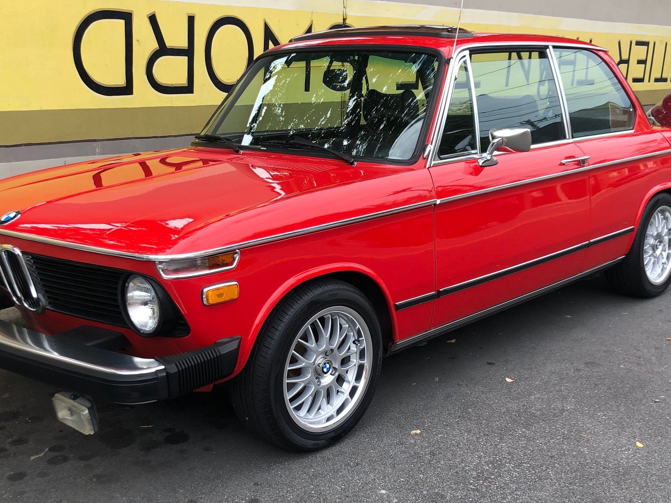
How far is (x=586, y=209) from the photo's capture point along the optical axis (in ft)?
14.7

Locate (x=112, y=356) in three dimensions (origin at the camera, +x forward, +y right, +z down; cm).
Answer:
(265, -81, 38)

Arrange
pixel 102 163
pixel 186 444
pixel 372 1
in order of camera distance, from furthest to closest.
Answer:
pixel 372 1 → pixel 102 163 → pixel 186 444

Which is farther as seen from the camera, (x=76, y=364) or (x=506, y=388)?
(x=506, y=388)

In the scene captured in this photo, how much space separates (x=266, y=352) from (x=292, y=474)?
58 cm

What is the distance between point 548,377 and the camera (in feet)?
13.5

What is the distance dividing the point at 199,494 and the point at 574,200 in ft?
8.96

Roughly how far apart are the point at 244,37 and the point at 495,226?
5337mm

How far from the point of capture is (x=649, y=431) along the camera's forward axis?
348 cm

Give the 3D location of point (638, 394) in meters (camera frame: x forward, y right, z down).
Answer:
(3.88, 1.58, 0.75)

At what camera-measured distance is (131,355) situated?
2886 mm

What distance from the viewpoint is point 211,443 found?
3.33 meters

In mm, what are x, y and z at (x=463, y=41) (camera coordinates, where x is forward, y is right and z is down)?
(3949, 686, -1125)

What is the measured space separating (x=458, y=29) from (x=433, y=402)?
1995 mm

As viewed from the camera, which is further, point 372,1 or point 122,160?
point 372,1

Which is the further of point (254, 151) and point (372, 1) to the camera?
point (372, 1)

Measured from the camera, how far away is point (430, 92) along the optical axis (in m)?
3.71

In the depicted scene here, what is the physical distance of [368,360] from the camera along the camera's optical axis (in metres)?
3.40

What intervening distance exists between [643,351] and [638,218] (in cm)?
102

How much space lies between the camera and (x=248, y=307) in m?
2.83

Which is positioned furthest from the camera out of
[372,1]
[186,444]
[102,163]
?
[372,1]

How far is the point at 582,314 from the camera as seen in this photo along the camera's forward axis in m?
5.12

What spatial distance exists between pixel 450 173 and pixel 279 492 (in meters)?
1.71
